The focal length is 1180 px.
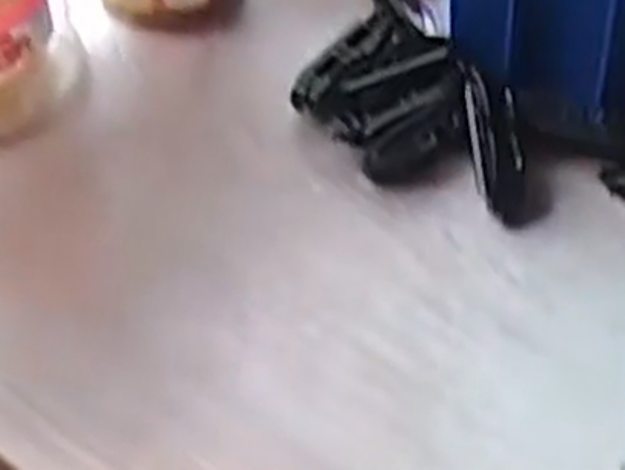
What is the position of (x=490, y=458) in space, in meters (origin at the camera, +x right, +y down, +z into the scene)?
(0.069, 0.086, 0.465)

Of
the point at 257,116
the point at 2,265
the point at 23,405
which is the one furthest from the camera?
the point at 257,116

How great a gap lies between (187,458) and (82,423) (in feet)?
0.149

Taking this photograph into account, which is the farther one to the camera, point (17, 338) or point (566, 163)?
point (566, 163)

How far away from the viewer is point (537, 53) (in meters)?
0.553

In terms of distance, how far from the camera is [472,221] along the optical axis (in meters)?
0.539

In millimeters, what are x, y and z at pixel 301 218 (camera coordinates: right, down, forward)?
(-5, -8, 549)

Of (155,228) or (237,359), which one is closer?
(237,359)

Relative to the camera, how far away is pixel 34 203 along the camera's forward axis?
57.0cm

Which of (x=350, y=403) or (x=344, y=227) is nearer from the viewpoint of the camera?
(x=350, y=403)

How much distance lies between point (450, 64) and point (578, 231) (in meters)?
0.106

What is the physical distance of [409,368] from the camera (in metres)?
0.491

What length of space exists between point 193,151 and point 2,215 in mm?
100

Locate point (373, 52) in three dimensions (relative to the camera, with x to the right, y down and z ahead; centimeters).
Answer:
(3.1, -9.3, 59.7)

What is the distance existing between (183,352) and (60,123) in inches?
6.77

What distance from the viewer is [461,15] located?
0.579 meters

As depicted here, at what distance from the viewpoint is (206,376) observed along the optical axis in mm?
497

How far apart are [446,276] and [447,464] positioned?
0.300ft

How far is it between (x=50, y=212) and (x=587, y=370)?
0.258m

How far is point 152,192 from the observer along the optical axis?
57.5 cm

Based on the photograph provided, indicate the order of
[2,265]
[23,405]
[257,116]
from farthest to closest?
[257,116], [2,265], [23,405]

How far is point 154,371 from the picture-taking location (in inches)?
19.59

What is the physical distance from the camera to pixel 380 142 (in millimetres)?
560
